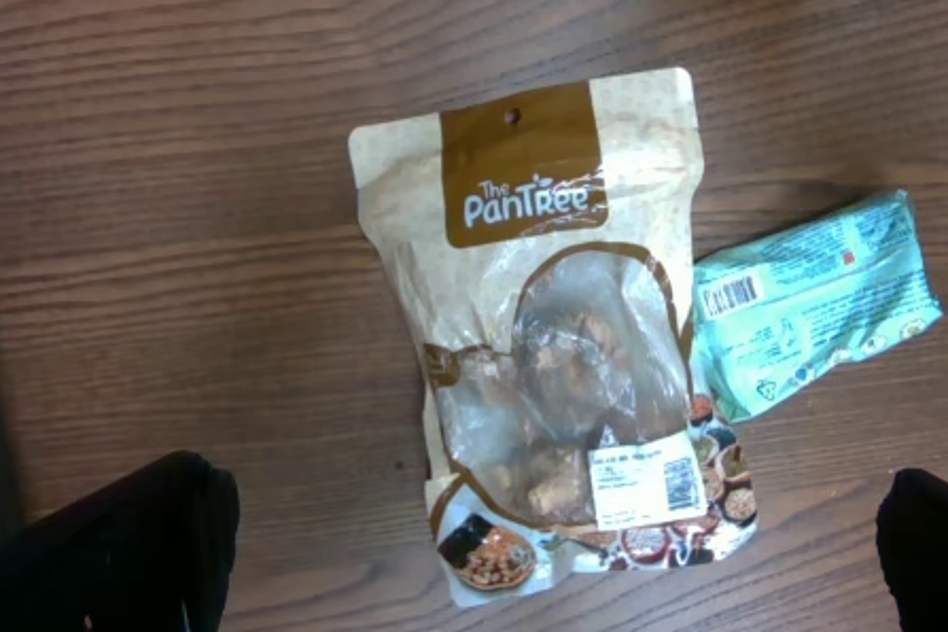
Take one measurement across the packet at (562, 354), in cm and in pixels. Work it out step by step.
Physical size: about 21.4 cm
Opposite edges: (514, 96), (603, 569)
Apparent size = sqrt((603 - 514)^2 + (569 - 96)^2) = 481 px
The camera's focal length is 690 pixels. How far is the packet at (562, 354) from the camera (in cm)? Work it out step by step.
Distance from the camera = focal length * physical size / apparent size = 690 * 21.4 / 481 = 30.7 cm
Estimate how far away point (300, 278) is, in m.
0.32
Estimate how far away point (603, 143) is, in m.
0.29
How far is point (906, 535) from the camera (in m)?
0.09
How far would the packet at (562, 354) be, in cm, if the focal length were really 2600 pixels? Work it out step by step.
Distance from the camera = focal length * physical size / apparent size = 2600 * 21.4 / 481 = 115.7 cm
